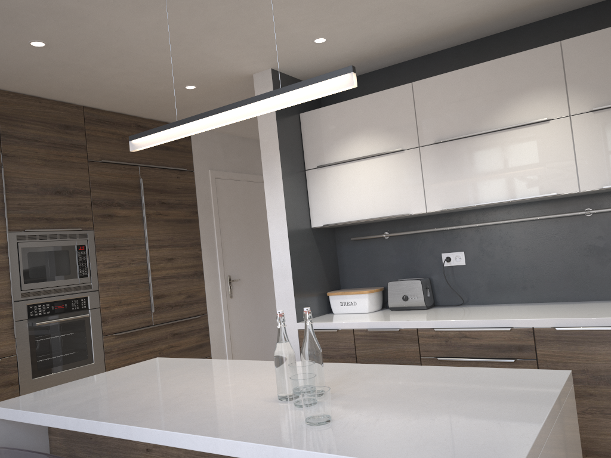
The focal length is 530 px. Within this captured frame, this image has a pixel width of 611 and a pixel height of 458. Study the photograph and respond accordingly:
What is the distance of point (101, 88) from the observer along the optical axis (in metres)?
3.48

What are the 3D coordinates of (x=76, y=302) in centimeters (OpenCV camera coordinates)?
(-155, 49, 358)

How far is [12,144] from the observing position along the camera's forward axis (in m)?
3.33

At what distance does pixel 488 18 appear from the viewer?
300 cm

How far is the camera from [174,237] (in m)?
4.37

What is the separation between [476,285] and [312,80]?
2174 mm

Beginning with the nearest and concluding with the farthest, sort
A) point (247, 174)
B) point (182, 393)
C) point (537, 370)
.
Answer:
point (537, 370) < point (182, 393) < point (247, 174)

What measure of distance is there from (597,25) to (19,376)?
12.9 ft

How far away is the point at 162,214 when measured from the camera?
4290 mm

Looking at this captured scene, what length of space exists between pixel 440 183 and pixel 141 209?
2.31m

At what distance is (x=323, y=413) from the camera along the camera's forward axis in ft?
4.34

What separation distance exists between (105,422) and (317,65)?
103 inches

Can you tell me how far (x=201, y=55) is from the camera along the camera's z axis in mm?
3099

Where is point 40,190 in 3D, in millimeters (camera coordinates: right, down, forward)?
(-1727, -251, 3453)

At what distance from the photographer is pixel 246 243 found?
5.13m

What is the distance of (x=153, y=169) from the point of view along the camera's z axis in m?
4.26

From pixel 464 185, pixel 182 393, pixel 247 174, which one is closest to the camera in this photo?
pixel 182 393

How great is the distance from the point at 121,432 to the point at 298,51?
2.41 m

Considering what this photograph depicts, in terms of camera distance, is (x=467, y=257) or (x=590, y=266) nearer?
(x=590, y=266)

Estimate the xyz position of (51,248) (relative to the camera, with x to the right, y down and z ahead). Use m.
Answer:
(-3.29, 0.25, 6.87)

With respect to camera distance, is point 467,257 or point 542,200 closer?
point 542,200

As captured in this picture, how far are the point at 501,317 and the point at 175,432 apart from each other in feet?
6.26

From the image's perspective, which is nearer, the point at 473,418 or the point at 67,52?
the point at 473,418
